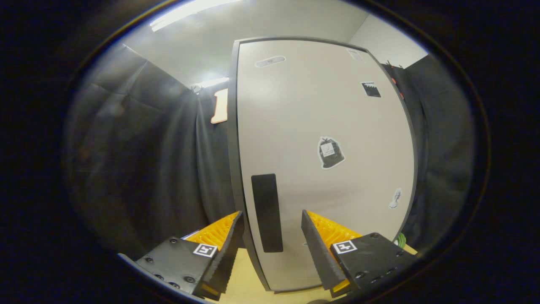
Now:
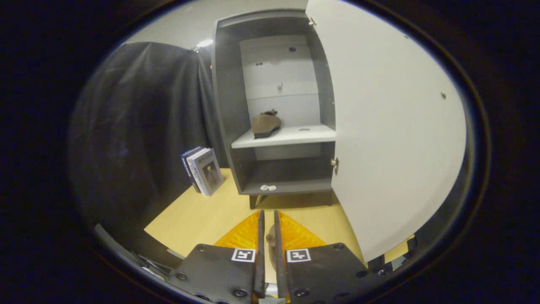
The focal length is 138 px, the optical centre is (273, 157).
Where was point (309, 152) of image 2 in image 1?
hidden
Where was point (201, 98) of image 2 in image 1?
[196, 159]
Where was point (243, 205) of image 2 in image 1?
[256, 289]
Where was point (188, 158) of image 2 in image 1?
hidden
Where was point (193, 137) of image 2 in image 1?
[186, 205]
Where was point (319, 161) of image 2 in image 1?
hidden
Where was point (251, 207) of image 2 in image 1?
[267, 292]
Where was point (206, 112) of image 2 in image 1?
[202, 178]
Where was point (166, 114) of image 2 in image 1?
[156, 175]
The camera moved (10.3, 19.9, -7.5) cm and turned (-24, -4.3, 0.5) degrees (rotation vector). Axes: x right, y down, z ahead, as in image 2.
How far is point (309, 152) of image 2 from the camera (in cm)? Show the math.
Match in image 1: hidden, so can't triangulate
Estimated depth ≈ 73.0 cm
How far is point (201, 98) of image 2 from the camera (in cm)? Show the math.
Match in image 1: (196, 159)
Lens distortion: too large to triangulate
Estimated depth ≈ 86.8 cm
